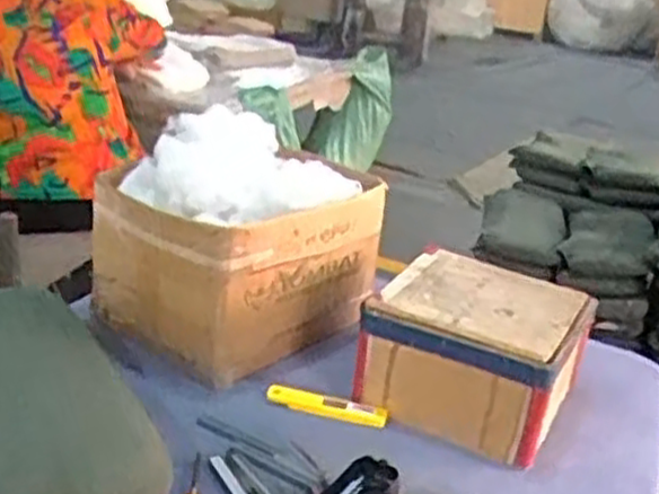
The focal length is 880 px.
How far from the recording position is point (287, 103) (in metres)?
2.57

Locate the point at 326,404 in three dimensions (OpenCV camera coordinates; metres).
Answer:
(-0.003, 0.175, 0.974)

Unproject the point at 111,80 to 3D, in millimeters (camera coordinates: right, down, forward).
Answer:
(-512, -390, 2049)

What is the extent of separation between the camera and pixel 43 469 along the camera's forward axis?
0.82 metres

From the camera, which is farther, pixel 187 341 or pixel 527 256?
pixel 527 256

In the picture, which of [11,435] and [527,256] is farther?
[527,256]

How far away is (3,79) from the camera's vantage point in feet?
6.45

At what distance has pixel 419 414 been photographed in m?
0.97

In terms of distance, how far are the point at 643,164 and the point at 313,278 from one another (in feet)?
6.35

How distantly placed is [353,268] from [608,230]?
1.46 metres

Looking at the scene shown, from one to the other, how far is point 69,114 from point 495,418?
1436 mm

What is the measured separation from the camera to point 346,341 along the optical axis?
1172mm

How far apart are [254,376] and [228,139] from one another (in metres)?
0.29

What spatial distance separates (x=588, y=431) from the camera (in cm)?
104.4

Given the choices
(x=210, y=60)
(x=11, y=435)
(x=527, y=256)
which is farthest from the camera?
(x=210, y=60)

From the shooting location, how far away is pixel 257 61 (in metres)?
2.59

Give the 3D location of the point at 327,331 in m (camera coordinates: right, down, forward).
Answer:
(-0.002, 0.108, 1.133)

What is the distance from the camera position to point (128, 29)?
197.0 cm

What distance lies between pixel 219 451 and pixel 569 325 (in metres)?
0.40

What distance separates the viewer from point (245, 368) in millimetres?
1021

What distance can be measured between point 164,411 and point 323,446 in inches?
7.56

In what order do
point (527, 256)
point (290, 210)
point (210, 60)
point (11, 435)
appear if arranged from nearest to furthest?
point (11, 435)
point (290, 210)
point (527, 256)
point (210, 60)
